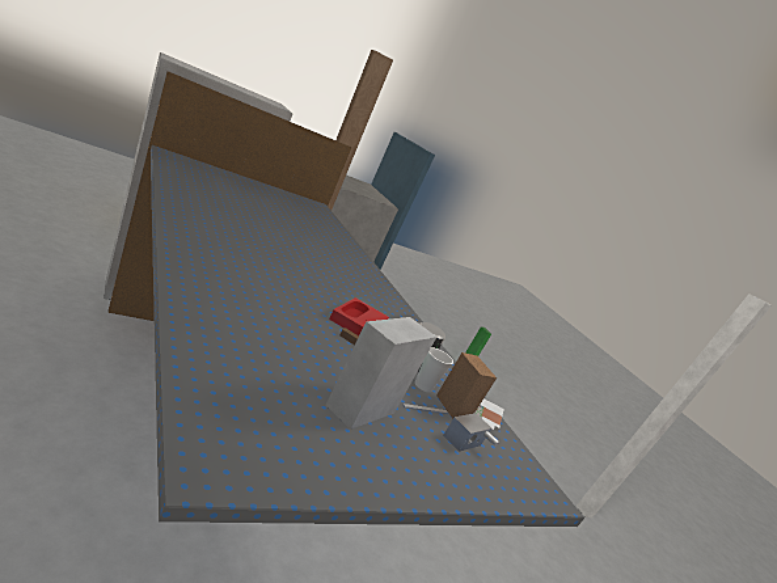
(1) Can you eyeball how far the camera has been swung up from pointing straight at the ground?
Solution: Approximately 72 deg
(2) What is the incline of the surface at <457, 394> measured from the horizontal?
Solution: Approximately 90 deg
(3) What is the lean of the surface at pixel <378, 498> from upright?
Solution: Approximately 90 deg
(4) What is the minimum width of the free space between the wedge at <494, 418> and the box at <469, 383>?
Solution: Approximately 0.021 m
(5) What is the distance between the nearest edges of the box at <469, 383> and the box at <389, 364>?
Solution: Approximately 0.166 m
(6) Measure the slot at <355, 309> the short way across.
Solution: Approximately 0.052 m
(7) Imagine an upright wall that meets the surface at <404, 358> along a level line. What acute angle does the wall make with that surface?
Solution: Approximately 0 deg
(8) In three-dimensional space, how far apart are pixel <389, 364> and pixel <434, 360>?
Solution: Approximately 0.295 m
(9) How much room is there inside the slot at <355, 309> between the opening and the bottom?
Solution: Approximately 0.024 m
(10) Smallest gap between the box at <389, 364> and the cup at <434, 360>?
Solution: Approximately 0.155 m
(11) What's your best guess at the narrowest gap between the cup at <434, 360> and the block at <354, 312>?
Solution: Approximately 0.169 m
